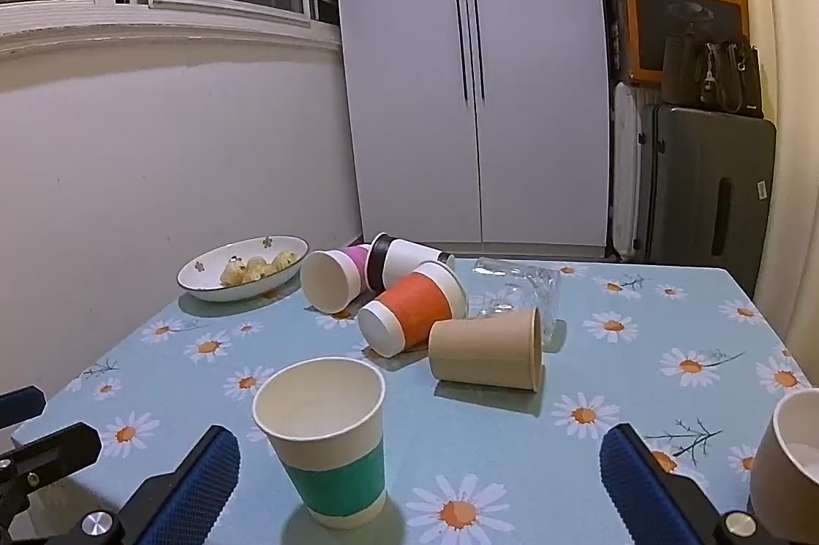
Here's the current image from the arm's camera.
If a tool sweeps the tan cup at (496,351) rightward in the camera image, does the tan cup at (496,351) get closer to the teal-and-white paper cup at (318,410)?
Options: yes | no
no
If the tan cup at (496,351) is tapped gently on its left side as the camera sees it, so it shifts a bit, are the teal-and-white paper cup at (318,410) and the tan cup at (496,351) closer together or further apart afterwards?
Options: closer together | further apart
further apart
